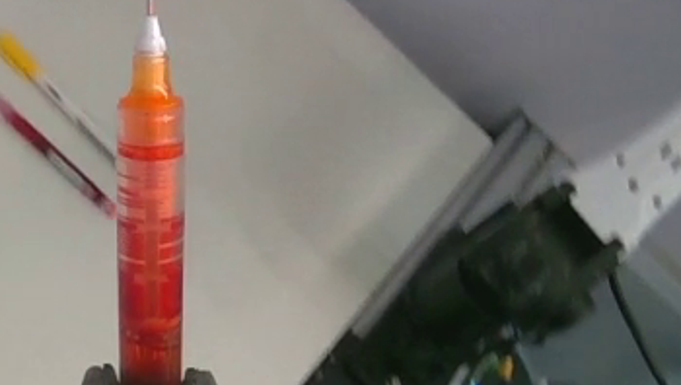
| point 374,107 distance to camera | 31 in. |
| point 434,240 distance from lens | 29 in. |
| lens-to-point 143,123 distance | 4 in. |
| closer to camera (point 672,288 vs point 555,308) | Point 555,308. |
| range to point 325,337 | 24 in. |
| depth reading for point 512,80 | 35 in. |
| true distance point 143,123 to point 434,240 | 25 in. |
